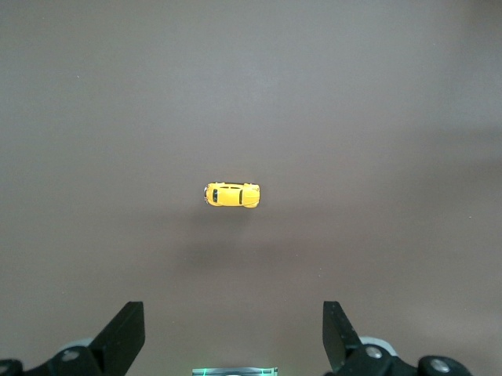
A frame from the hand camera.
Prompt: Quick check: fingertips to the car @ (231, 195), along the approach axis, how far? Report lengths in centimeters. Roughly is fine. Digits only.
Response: 43

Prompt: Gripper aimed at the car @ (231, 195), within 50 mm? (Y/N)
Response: Y

